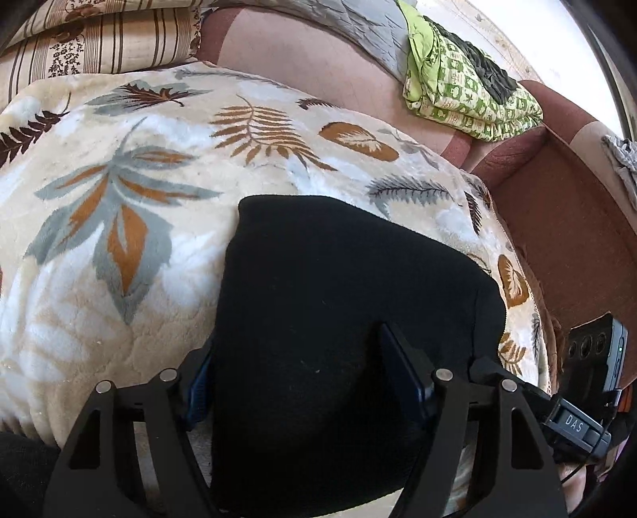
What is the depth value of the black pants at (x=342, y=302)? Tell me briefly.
The black pants at (x=342, y=302) sits about 121 mm away.
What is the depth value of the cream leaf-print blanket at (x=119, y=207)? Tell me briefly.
The cream leaf-print blanket at (x=119, y=207) sits about 123 mm away.
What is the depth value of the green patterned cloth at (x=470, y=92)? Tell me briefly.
The green patterned cloth at (x=470, y=92) sits about 359 mm away.
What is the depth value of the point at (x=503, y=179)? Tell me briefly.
The point at (x=503, y=179) sits about 570 mm away.
